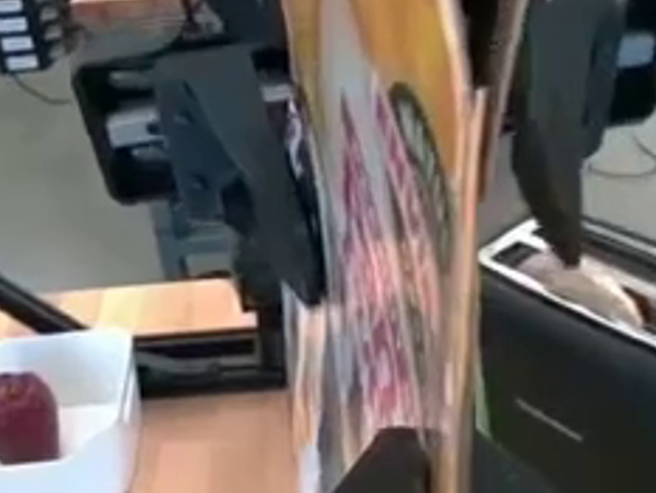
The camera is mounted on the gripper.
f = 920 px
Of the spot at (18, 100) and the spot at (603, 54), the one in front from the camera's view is the spot at (603, 54).
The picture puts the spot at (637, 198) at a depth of 2.97 metres.
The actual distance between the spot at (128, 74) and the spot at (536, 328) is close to 0.41 metres.
